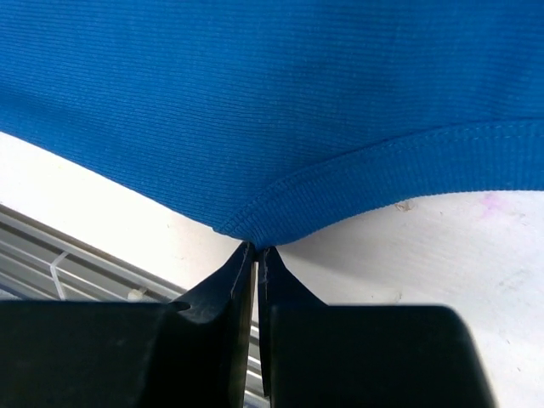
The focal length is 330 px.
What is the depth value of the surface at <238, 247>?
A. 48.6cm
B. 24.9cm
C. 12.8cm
C.
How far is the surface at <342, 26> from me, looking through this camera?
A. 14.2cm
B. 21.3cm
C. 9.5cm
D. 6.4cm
C.
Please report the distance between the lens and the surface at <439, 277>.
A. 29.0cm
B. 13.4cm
B.
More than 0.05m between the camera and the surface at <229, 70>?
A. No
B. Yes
B.
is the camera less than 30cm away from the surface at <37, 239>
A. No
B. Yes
B.
